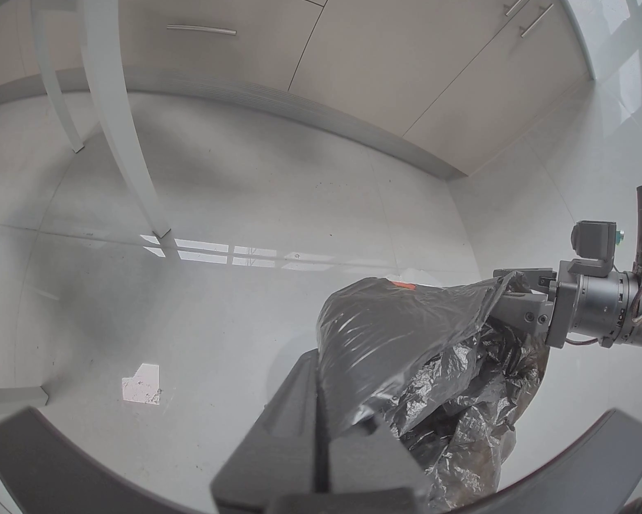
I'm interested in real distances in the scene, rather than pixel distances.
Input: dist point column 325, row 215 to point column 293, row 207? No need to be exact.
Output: 79 millimetres
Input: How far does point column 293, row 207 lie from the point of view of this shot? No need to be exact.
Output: 463 millimetres
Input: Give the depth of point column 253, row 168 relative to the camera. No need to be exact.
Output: 454 millimetres
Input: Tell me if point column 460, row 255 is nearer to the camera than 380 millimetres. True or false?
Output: false
